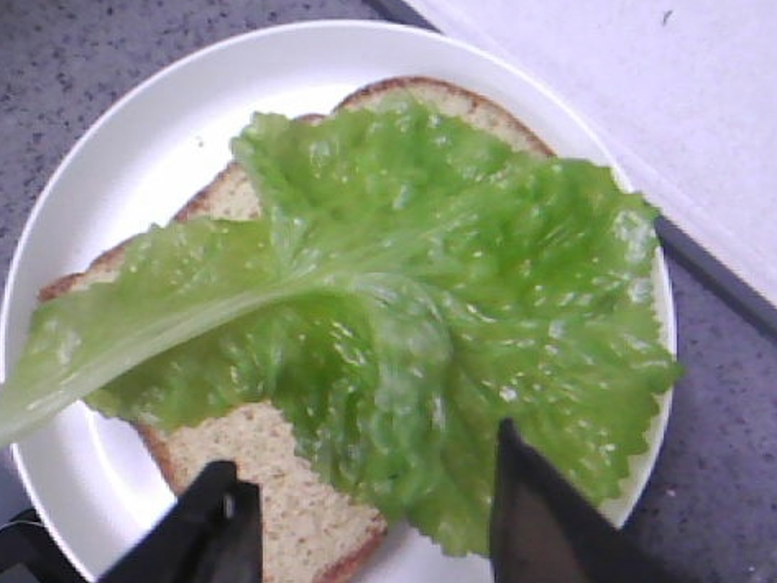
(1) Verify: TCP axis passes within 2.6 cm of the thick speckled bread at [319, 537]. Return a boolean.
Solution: false
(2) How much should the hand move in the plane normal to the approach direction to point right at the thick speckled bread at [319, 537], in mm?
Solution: left 13 mm and down 60 mm
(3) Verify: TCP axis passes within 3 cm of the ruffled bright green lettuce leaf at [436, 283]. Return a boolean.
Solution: true
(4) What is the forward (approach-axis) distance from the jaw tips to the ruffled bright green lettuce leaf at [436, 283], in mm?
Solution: 94 mm
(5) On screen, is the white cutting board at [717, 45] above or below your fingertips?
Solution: above
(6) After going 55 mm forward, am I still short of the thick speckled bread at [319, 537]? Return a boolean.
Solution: true
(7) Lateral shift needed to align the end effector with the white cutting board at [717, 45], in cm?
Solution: right 10.9 cm
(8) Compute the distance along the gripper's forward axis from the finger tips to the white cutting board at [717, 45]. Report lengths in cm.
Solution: 17.1 cm
